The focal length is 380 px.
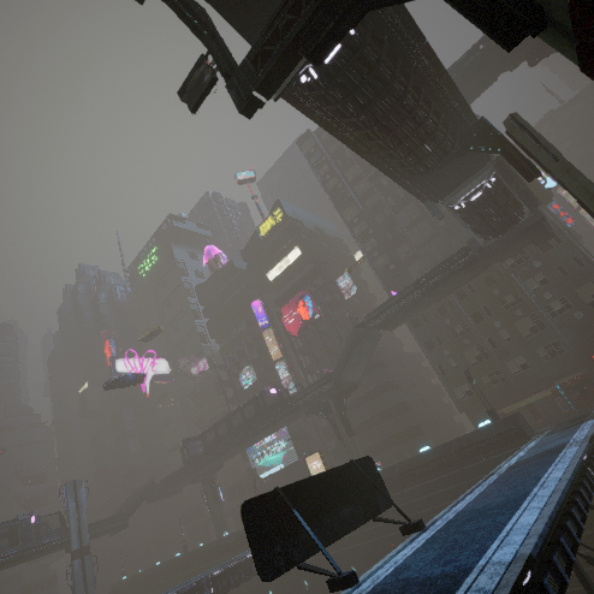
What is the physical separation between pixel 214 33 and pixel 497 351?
39.5 meters

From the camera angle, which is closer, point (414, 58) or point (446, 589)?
point (446, 589)

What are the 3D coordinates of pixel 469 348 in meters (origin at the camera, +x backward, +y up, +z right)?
(-44.59, -5.63, 18.99)

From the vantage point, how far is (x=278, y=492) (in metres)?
12.2

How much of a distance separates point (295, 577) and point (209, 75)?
4782 centimetres

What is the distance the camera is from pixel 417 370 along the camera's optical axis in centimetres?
5908

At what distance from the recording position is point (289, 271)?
205 ft

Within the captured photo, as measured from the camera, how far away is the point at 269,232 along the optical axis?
65181 millimetres

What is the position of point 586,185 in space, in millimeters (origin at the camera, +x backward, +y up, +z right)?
(-19028, 5234, 13437)

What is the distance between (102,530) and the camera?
50.3 m

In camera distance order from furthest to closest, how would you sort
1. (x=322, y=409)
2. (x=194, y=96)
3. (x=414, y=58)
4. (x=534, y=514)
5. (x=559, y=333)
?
(x=322, y=409), (x=559, y=333), (x=414, y=58), (x=194, y=96), (x=534, y=514)

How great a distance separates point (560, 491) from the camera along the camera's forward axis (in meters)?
11.3

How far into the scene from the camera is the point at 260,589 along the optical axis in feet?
147

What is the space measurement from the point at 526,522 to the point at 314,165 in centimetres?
5568

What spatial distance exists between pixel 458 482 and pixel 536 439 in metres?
7.87

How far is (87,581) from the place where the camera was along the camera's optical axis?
44.9 metres

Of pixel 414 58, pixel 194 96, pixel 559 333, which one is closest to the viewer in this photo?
pixel 194 96

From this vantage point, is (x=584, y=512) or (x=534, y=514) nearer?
(x=534, y=514)

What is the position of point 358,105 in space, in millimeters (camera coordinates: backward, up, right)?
(-17555, 8716, 2744)

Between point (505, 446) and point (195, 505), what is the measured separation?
6476 centimetres

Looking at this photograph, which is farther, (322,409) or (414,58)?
(322,409)

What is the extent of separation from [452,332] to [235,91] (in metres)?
40.6

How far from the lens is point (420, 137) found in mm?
21116
